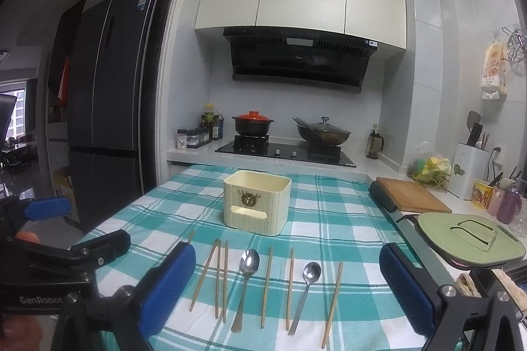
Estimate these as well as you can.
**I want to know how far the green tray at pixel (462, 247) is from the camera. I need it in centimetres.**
Roughly 38.9 cm

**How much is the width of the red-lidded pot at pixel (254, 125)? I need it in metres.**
Roughly 0.202 m

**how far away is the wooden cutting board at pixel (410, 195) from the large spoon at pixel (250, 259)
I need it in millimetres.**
Roughly 593 mm

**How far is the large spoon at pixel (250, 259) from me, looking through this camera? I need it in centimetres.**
Roughly 42.4 cm

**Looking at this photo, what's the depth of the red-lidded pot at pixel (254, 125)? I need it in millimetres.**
Roughly 1221 mm

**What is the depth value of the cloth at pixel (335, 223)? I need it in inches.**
Roughly 25.2 in

